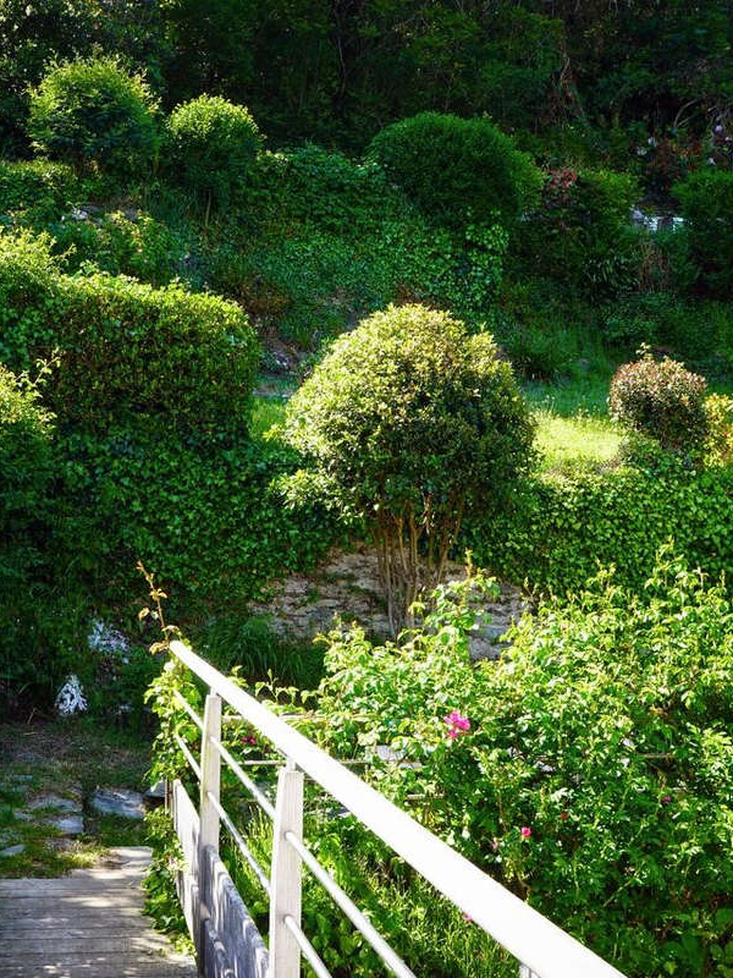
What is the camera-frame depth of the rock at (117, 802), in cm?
693.0
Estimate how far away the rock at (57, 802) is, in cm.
679.7
